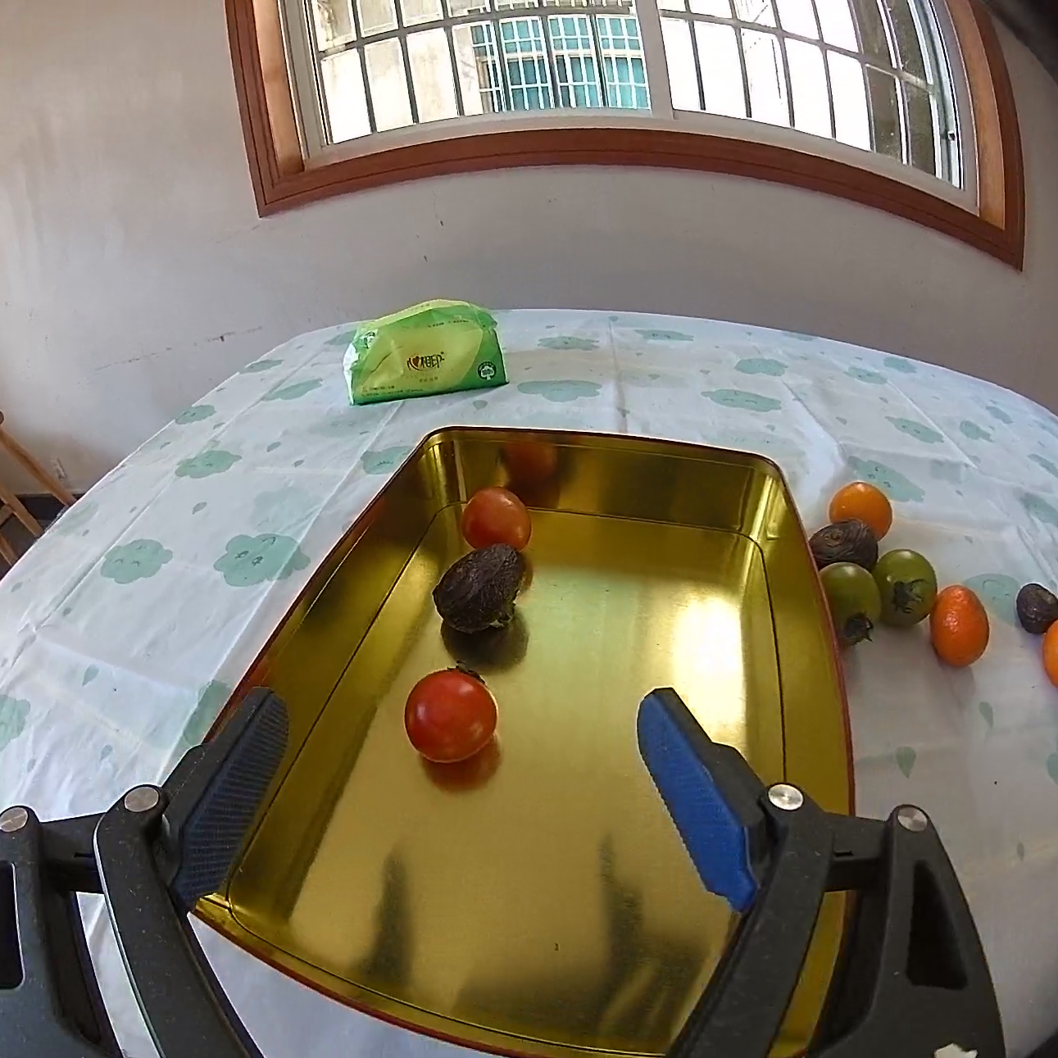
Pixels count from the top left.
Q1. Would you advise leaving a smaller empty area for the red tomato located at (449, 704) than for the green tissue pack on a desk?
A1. Yes.

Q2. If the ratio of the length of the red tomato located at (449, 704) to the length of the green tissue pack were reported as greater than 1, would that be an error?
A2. Yes.

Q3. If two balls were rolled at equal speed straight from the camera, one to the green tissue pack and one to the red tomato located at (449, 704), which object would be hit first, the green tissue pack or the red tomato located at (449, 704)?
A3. The red tomato.

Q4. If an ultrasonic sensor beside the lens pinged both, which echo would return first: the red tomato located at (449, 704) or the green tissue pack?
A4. The red tomato.

